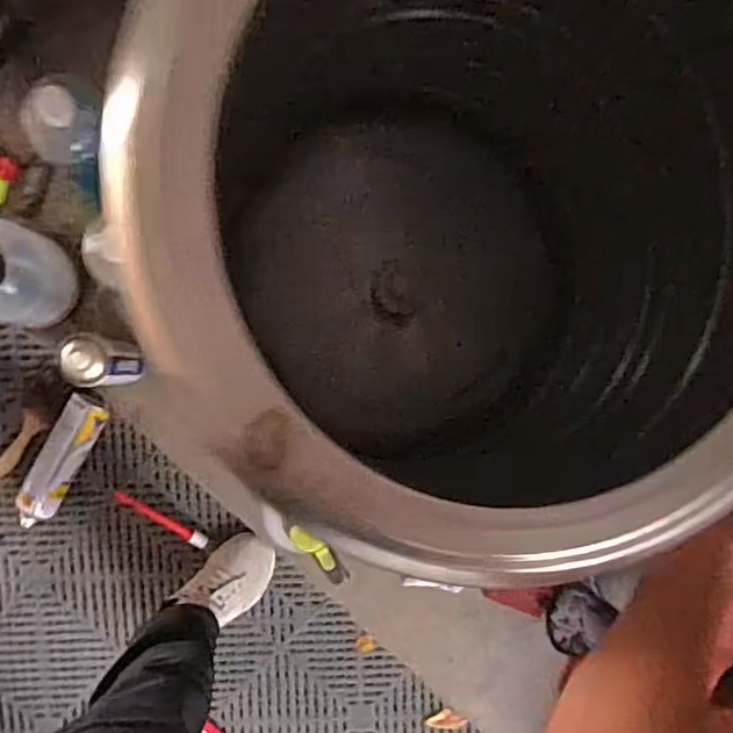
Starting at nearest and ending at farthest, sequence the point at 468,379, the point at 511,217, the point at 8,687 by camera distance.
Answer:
1. the point at 511,217
2. the point at 468,379
3. the point at 8,687

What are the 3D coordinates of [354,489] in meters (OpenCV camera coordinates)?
(-0.007, 0.081, 0.440)

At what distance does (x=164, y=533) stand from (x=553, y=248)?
0.783 metres

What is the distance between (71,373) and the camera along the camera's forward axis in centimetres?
88.6

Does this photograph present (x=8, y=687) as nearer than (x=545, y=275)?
No

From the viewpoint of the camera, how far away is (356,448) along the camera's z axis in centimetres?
104.0

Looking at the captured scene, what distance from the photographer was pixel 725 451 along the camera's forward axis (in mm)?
466

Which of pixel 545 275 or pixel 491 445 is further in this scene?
pixel 491 445

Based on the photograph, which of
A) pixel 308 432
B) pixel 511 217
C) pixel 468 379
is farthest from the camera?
pixel 468 379

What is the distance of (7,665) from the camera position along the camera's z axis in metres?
1.165

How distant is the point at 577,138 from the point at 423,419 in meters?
0.402

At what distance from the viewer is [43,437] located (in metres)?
1.192

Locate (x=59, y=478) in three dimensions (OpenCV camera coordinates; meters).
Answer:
(-0.503, 0.192, 1.151)

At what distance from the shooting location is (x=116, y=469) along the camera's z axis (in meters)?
1.188

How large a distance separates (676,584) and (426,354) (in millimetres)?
479

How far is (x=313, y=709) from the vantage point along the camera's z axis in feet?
3.909

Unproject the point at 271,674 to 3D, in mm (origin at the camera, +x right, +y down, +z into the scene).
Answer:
(-170, 555, 1190)

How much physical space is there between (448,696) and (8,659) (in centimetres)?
77.4

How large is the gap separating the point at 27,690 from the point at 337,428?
73.8 centimetres

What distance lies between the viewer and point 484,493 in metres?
1.005

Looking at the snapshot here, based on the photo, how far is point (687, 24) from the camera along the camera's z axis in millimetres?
651
